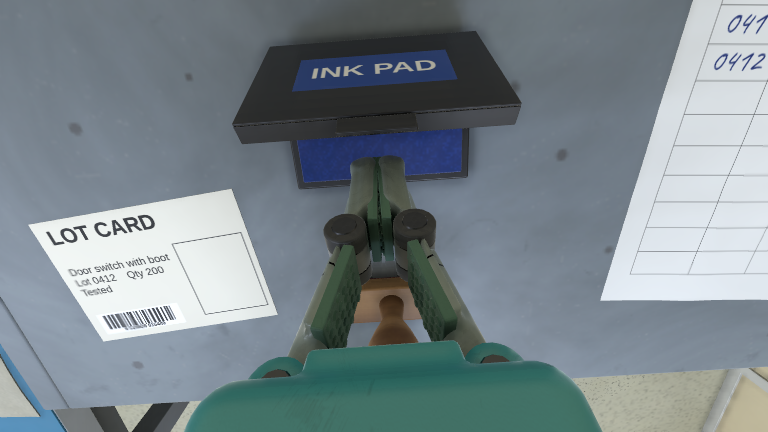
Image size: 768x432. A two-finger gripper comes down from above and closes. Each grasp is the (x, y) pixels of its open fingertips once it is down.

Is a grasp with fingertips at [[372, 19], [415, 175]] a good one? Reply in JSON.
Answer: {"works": true}

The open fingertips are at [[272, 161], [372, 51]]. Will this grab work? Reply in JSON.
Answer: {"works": false, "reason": "slips"}

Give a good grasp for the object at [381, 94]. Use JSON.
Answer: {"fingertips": [[353, 30], [373, 163]]}

